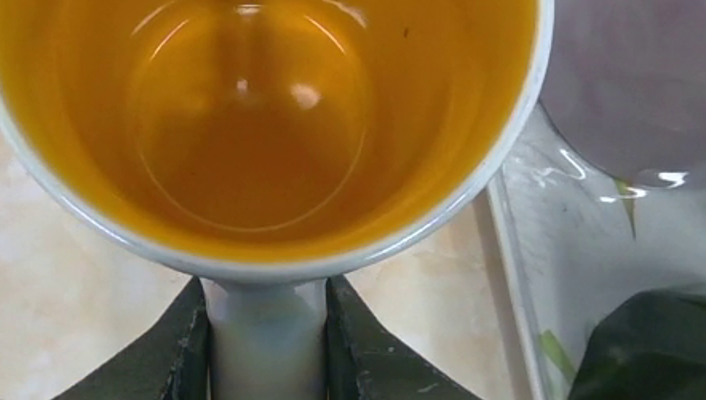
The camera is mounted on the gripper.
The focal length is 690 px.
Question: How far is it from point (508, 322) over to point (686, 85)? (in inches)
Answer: 3.6 inches

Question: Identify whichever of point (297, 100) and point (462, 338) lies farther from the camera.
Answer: Point (462, 338)

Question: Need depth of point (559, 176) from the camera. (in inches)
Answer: 9.4 inches

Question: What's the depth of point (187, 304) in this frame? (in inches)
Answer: 4.6 inches

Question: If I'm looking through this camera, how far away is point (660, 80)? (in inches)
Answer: 7.3 inches

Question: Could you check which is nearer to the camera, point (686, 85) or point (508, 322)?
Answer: Point (686, 85)

